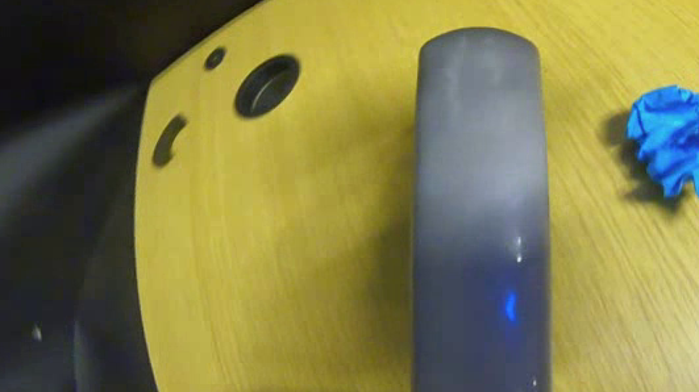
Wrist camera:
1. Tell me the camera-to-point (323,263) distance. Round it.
~18 centimetres
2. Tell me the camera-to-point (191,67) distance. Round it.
~31 centimetres
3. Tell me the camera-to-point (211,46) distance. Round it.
~30 centimetres
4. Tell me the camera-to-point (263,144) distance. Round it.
~23 centimetres
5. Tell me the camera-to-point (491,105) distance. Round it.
~11 centimetres
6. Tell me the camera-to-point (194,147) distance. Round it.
~26 centimetres
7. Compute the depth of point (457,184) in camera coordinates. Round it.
~10 centimetres
